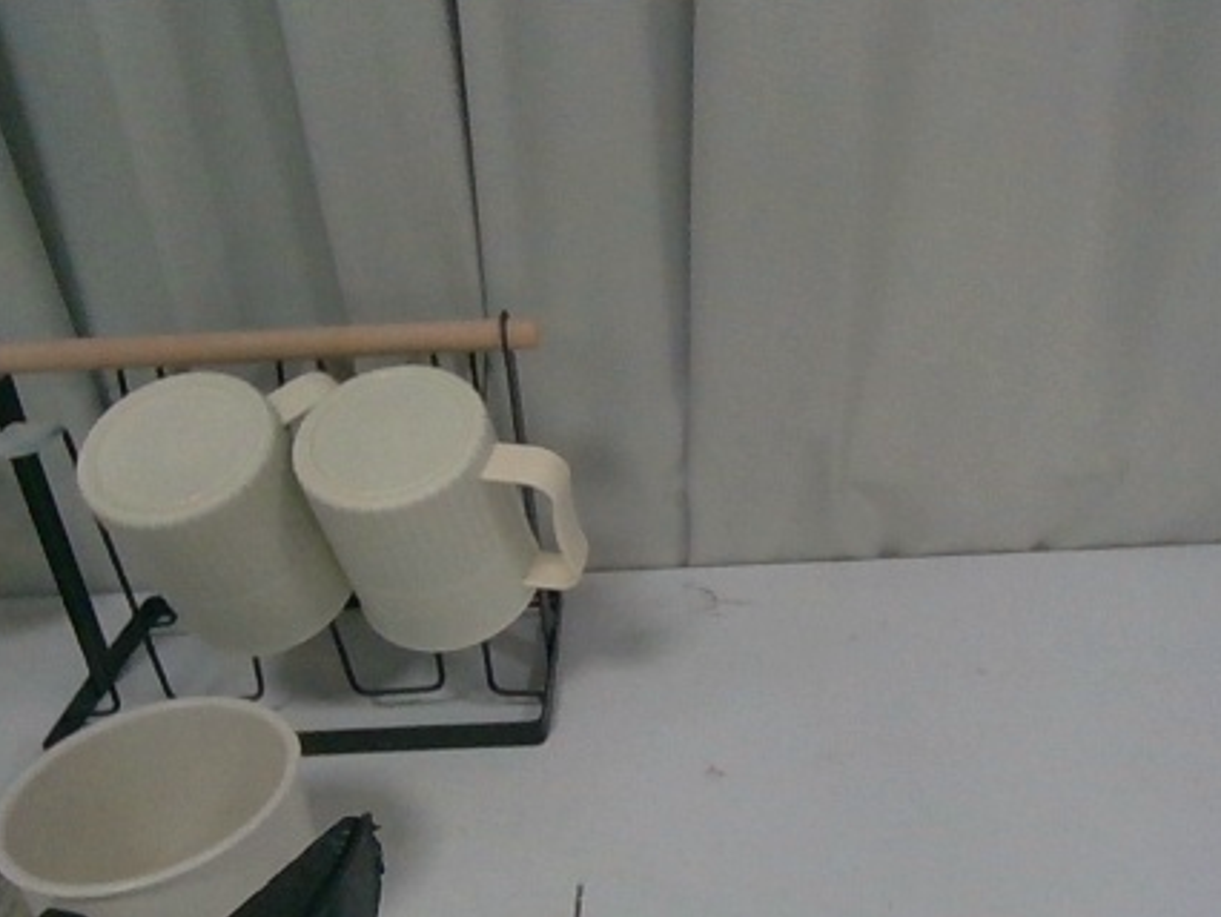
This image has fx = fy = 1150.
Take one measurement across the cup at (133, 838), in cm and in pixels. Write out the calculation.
Physical size ~ 8.8 cm
Endpoints: (52, 908), (277, 716)
Size in the image = sqrt((277 - 52)**2 + (908 - 716)**2) = 296 px
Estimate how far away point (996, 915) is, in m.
0.430
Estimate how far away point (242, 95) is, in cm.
48.0
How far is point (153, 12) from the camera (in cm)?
45.0
